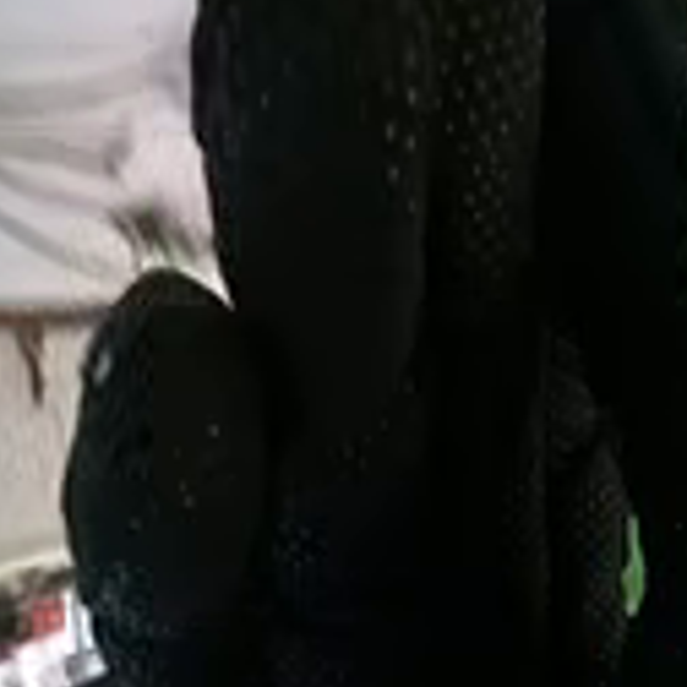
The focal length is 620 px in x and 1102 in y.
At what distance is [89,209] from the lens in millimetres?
197

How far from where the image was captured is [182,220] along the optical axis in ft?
0.721

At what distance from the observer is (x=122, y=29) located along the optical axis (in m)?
0.144

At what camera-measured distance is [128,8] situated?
0.139m

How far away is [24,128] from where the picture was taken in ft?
0.526

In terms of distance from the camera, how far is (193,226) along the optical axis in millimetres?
224

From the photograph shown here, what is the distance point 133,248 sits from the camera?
0.224 meters

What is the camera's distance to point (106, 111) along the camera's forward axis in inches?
6.45
